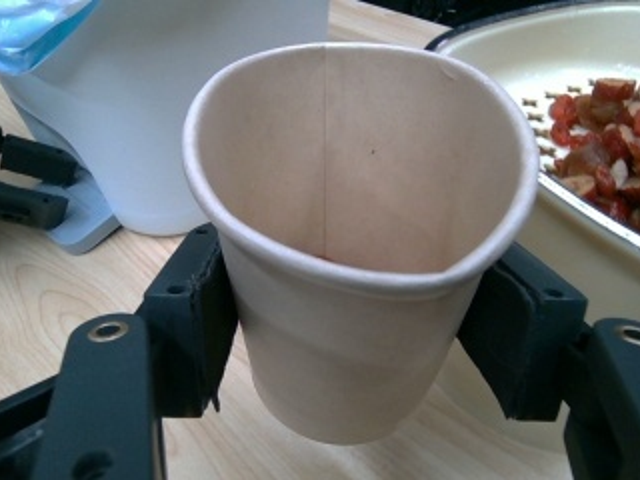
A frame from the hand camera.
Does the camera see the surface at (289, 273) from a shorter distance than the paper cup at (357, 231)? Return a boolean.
True
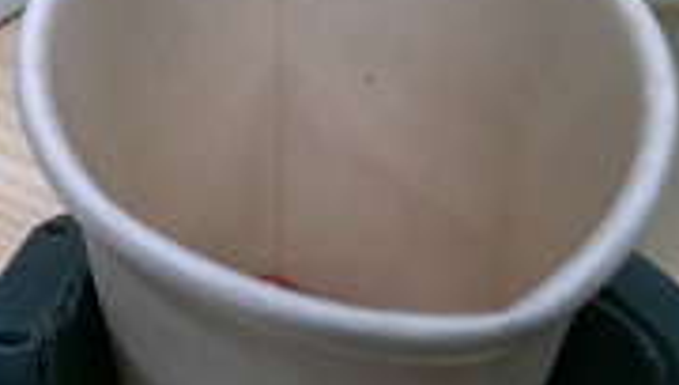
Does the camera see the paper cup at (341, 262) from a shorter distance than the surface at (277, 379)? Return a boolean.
False
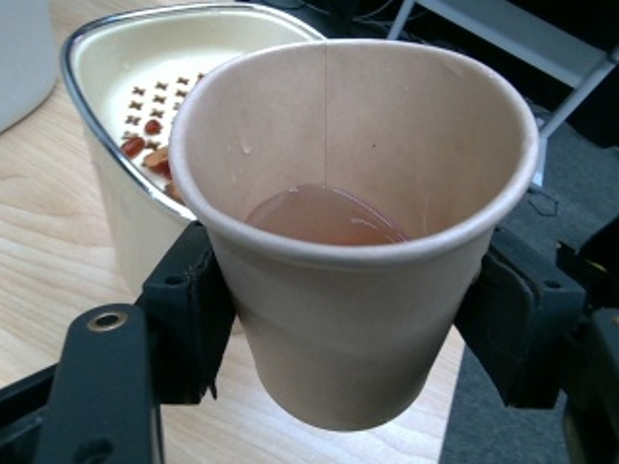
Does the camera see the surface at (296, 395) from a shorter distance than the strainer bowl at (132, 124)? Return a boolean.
True
